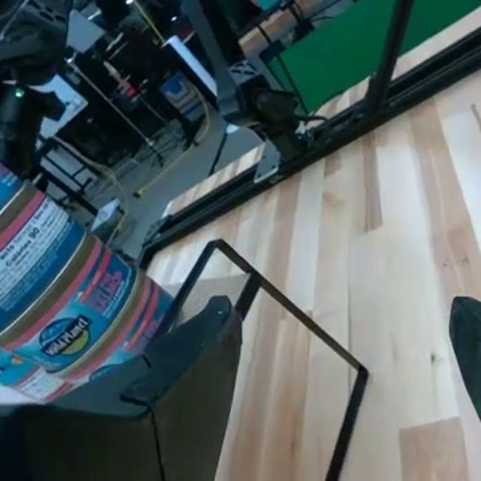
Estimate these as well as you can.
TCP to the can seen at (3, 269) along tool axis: 4 inches.
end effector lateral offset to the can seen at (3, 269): 6 inches to the left.
